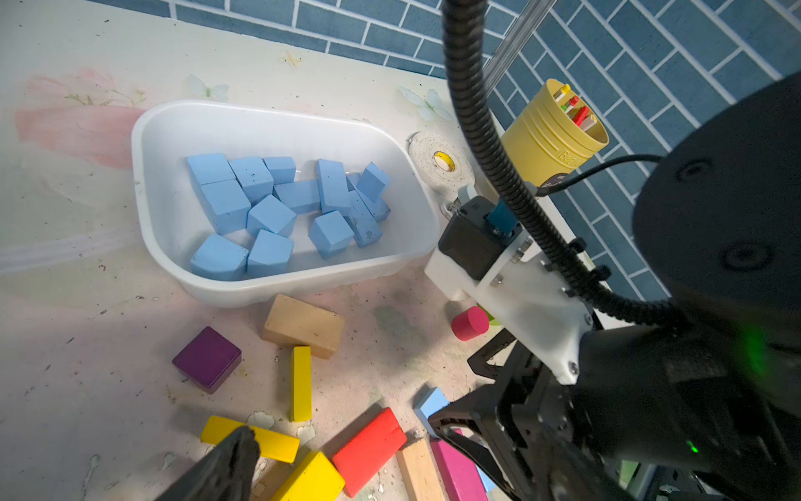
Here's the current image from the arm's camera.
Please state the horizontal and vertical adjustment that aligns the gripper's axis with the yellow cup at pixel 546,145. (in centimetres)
right: 20.9 cm, up: 5.6 cm

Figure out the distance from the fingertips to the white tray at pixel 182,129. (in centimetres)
27.0 cm

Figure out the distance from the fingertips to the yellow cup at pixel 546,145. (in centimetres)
40.6 cm

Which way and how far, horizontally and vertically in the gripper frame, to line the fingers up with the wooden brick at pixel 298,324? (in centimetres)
left: 7.4 cm, down: 5.0 cm

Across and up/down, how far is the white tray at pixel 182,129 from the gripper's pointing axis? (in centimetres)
left: 17.2 cm, up: 7.9 cm

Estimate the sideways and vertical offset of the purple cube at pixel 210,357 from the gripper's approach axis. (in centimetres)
left: 12.3 cm, down: 4.8 cm

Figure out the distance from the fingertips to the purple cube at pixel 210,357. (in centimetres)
15.5 cm

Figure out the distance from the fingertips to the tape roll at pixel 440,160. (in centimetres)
43.2 cm

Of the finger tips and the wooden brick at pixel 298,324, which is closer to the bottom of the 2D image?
the finger tips

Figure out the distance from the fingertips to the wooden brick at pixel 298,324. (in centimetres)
14.8 cm

